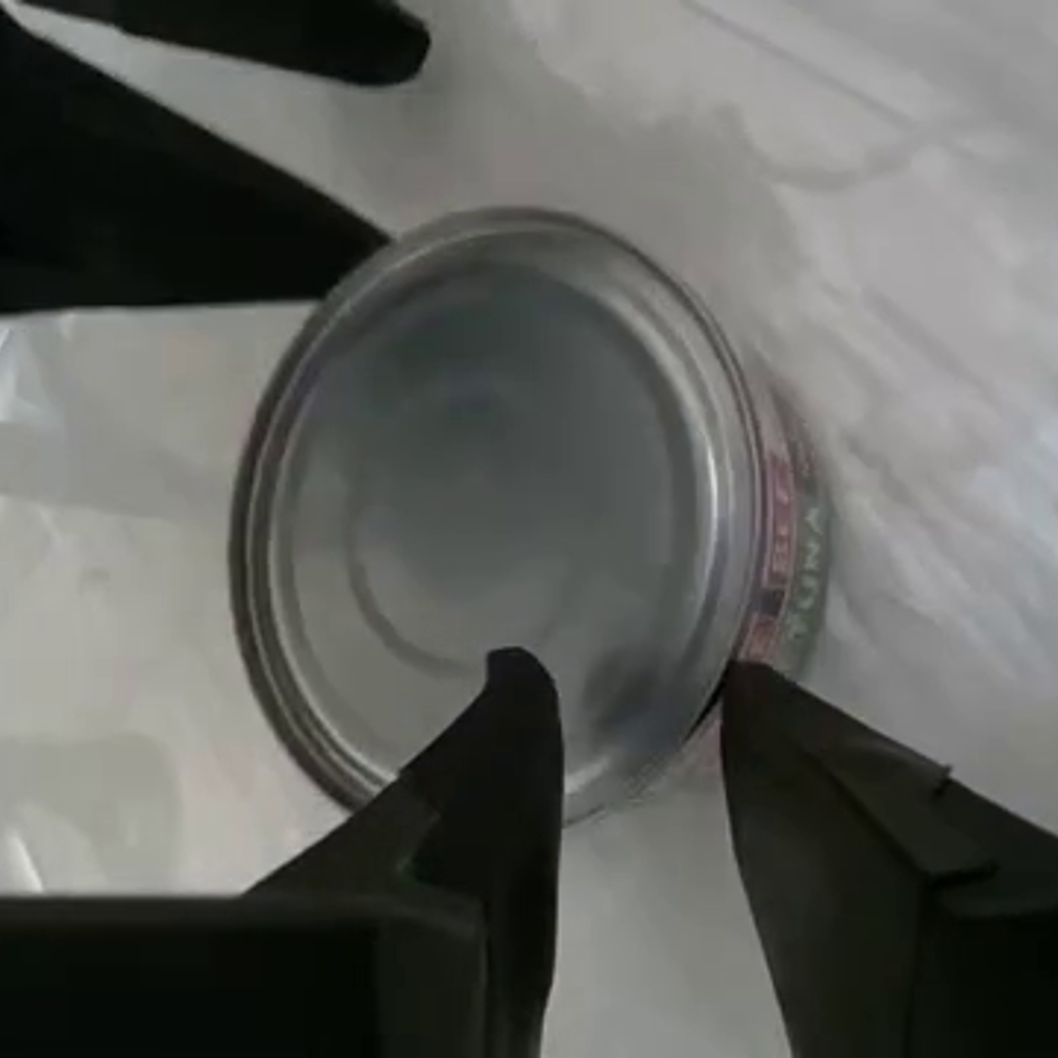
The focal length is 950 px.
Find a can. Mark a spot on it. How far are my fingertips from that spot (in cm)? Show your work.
Where the fingertips would meet: at (644, 692), depth ≈ 10.9 cm
Can: at (527, 474), depth ≈ 12.6 cm
Ahead = object depth − fingertip depth = 12.6 − 10.9 = 1.7 cm
Right of the fingertips ≈ -1.4 cm
Down from the fingertips ≈ -2.6 cm
Straight-line distance = √(ahead² + right² + down²) = √(1.7² + (-1.4)² + (-2.6)²) = 3.4 cm
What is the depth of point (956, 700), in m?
0.124
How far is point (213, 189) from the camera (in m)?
0.125
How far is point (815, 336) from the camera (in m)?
0.140
